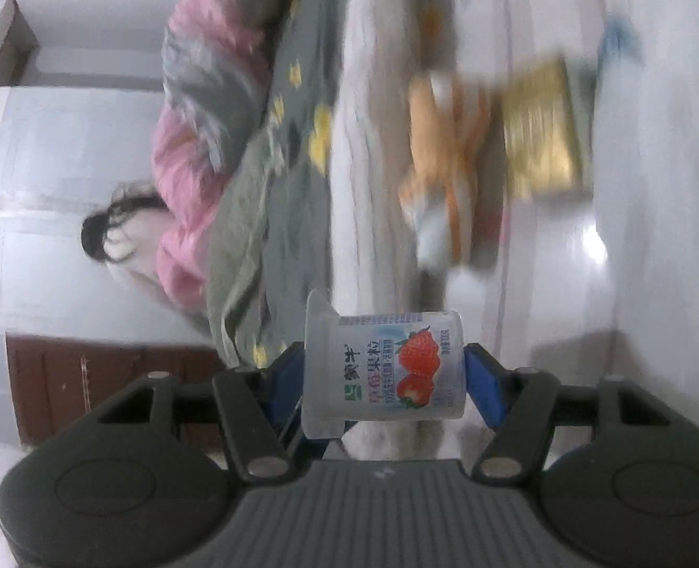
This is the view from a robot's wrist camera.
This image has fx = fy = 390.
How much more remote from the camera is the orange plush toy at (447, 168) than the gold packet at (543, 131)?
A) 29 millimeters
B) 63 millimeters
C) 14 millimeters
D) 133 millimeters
B)
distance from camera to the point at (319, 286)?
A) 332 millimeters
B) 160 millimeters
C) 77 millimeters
A)
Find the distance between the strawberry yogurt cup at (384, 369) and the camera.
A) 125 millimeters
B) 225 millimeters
A)
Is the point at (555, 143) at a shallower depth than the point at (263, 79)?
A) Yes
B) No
A)
